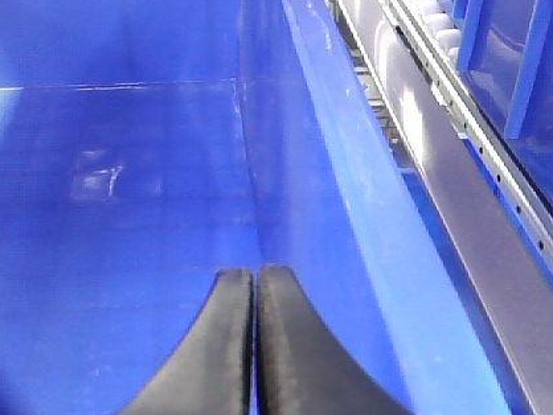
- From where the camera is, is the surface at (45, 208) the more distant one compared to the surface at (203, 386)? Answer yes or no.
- yes
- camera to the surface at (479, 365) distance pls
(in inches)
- roughly 5.2 in
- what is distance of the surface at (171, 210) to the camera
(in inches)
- roughly 16.6 in
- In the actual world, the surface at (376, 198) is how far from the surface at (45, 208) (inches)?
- roughly 11.9 in
